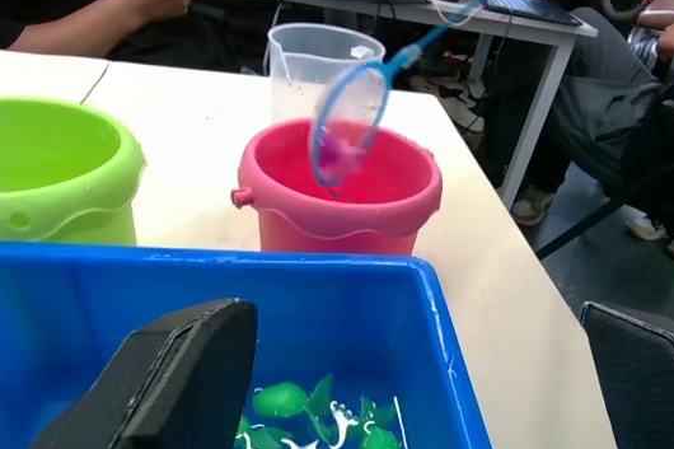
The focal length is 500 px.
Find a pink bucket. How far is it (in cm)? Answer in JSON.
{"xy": [379, 211], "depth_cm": 25.2}
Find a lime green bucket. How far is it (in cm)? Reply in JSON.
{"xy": [60, 186], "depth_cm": 21.7}
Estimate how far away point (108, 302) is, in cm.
21.6
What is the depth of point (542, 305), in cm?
37.0
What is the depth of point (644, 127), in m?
1.066
